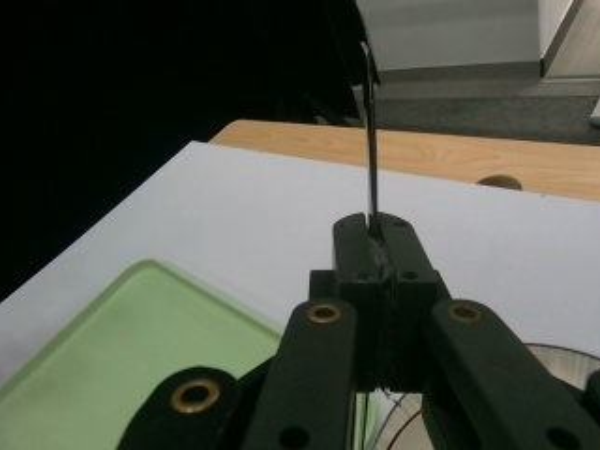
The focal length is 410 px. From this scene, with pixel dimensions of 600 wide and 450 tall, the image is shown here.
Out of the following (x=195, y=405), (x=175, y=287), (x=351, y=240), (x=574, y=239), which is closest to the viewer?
(x=195, y=405)

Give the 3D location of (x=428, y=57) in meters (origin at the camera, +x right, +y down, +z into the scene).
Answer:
(0.568, -0.742, 1.752)

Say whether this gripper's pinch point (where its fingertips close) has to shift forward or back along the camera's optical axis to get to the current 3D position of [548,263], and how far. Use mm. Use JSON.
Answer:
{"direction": "forward", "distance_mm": 190}

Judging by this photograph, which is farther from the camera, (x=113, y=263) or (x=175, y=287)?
(x=113, y=263)

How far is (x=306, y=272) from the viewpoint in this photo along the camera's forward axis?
1.330 feet

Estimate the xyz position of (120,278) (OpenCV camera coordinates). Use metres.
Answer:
(-0.217, 0.065, 0.514)

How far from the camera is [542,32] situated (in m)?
1.44

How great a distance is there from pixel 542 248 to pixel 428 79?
169.7 centimetres

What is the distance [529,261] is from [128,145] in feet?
3.45

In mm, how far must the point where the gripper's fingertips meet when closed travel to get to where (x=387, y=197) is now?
333

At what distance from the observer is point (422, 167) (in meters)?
0.47

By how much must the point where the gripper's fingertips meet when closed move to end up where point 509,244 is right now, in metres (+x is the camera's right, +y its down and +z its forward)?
(0.157, 0.008, 0.217)

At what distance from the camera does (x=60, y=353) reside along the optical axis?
0.47 metres

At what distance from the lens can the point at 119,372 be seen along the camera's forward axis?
0.42 metres

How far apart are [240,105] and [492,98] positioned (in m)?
0.98

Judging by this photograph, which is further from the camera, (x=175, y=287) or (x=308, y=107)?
(x=308, y=107)

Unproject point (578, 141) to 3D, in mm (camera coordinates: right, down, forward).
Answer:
(882, -265, 1213)

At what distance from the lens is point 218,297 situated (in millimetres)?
414

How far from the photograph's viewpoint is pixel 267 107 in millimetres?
1420

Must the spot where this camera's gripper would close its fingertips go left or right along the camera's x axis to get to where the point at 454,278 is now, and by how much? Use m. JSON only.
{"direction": "right", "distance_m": 0.110}

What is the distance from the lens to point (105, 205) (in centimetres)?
110.7

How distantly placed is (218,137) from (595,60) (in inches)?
59.00

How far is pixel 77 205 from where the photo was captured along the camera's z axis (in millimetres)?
1066

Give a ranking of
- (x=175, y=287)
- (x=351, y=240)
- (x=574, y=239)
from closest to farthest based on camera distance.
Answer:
(x=351, y=240) → (x=574, y=239) → (x=175, y=287)

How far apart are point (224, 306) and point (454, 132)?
52.87 inches

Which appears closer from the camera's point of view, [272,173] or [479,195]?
[479,195]

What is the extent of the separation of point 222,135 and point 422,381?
743mm
